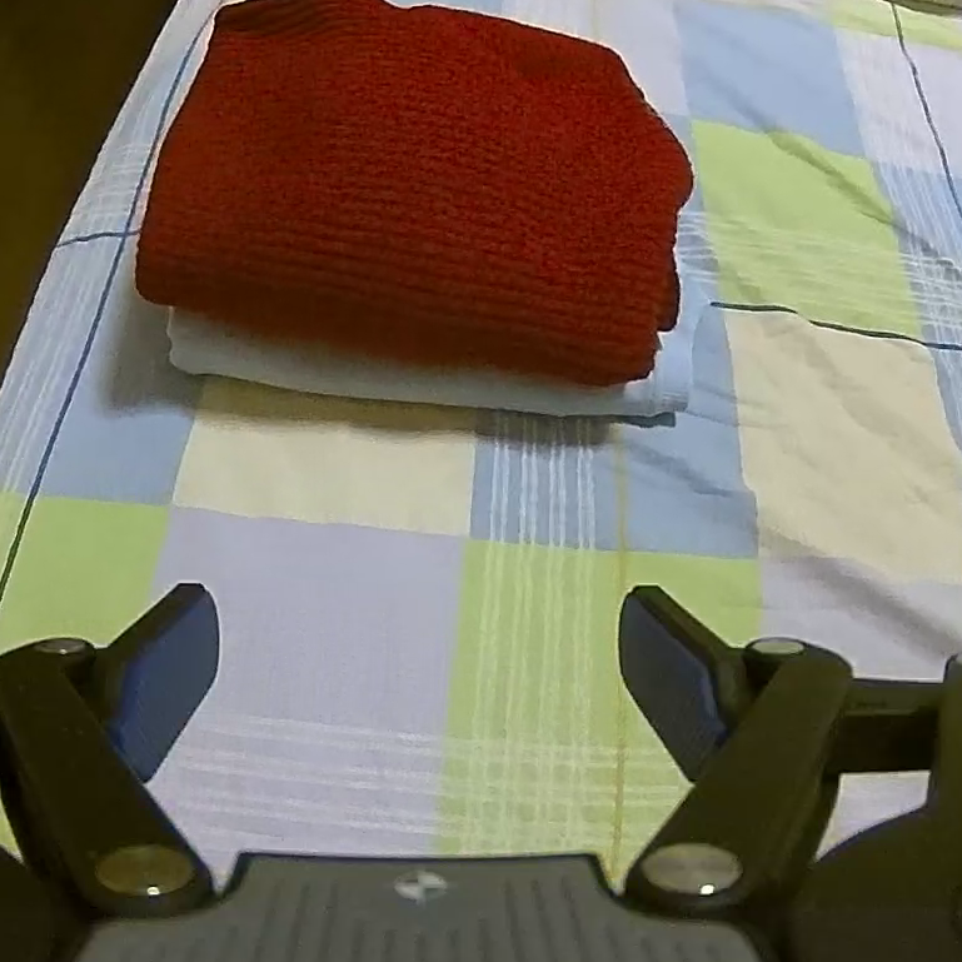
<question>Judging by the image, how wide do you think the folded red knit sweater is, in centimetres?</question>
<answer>Just about 24.4 centimetres.</answer>
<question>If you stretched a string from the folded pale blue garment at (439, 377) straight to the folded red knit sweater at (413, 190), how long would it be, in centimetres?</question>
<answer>Straight line: 8.7 centimetres.</answer>
